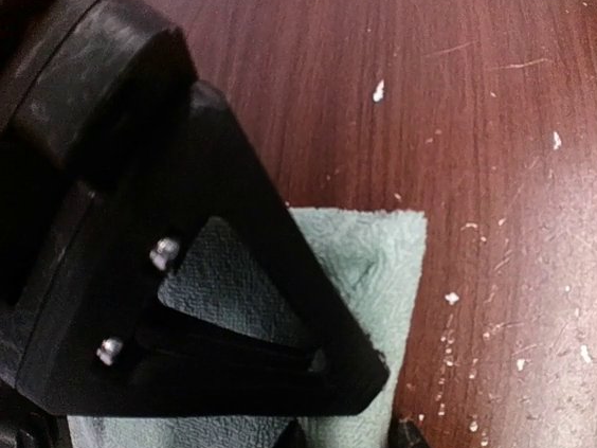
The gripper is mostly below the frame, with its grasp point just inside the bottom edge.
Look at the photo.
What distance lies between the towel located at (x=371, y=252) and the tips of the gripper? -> 55 millimetres in a straight line.
